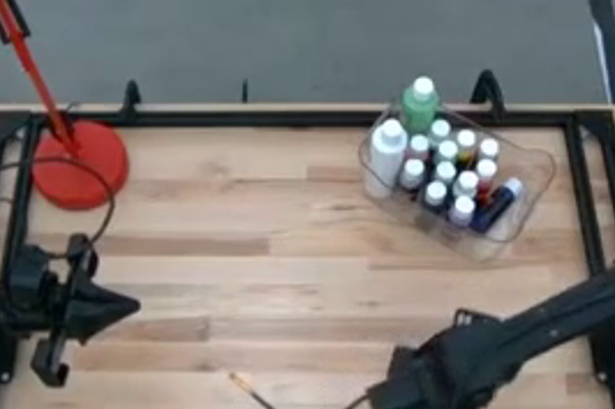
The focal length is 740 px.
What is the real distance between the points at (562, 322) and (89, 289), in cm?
50.3
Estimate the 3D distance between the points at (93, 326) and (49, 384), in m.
0.08
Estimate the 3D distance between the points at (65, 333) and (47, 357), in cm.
5.0
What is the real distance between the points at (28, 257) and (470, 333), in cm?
46.6
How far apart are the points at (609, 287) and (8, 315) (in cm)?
62.2
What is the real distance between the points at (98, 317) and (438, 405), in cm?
38.5
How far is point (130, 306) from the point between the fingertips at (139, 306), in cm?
1.1
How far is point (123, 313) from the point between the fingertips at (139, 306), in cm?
1.9
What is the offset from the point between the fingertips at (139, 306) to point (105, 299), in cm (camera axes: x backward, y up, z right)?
-0.1, 0.8, -3.9
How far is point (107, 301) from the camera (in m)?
0.84
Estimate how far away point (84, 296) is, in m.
0.84
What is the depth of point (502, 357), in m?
0.69
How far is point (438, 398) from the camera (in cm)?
74.1
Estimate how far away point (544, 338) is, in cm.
67.3
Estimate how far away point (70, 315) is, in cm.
80.4
